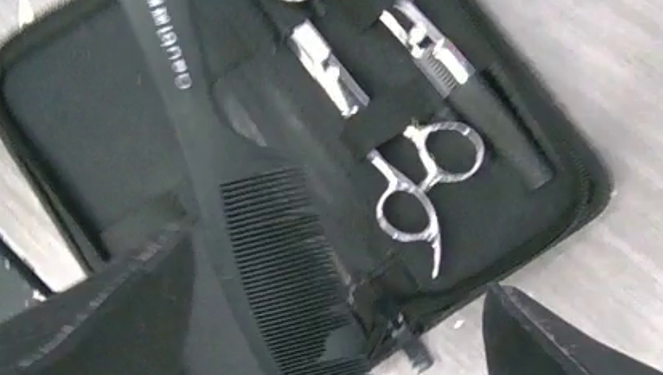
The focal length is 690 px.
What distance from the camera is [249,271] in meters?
0.198

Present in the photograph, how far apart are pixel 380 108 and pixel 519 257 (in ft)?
0.284

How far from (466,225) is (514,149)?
0.037 meters

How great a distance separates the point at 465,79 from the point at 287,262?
0.130 m

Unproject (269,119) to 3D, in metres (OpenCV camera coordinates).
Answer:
(-0.028, -0.031, 0.323)

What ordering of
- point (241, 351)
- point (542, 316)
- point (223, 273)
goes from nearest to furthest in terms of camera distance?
point (542, 316), point (223, 273), point (241, 351)

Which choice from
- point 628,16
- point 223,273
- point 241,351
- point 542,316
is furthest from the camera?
point 241,351

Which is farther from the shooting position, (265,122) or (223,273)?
(265,122)

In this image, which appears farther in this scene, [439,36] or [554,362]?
[439,36]

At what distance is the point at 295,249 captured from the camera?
20.5 centimetres

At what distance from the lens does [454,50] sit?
11.57 inches

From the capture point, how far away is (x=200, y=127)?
18.5 cm

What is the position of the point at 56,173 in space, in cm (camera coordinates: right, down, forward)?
(-13.4, -0.6, 34.1)

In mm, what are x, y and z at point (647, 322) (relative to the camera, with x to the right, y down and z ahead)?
(132, 56, 282)

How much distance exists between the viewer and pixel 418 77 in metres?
0.301

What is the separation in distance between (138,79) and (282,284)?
0.172 m

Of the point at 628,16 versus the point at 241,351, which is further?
the point at 241,351

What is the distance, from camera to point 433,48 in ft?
0.967

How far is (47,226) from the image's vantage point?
360mm

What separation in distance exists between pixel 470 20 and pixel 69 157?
200 mm

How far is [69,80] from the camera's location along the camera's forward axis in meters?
0.343

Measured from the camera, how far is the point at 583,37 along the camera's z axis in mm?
291

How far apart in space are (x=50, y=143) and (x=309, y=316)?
0.645ft
